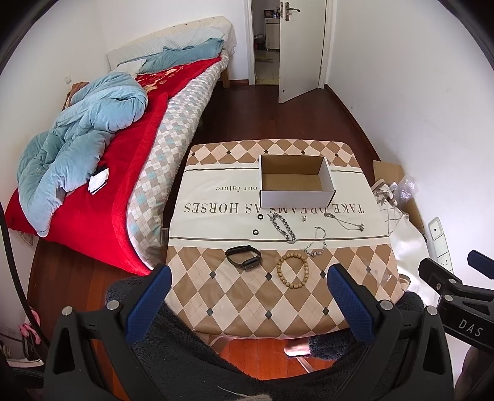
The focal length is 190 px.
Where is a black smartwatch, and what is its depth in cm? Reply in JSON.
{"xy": [253, 262], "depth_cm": 37.2}
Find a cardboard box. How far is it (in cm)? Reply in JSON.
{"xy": [290, 180], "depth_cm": 51.7}
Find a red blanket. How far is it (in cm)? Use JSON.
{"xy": [88, 223], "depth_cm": 44.0}
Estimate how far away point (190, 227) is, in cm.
45.3
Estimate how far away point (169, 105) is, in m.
0.76
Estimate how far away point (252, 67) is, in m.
1.75
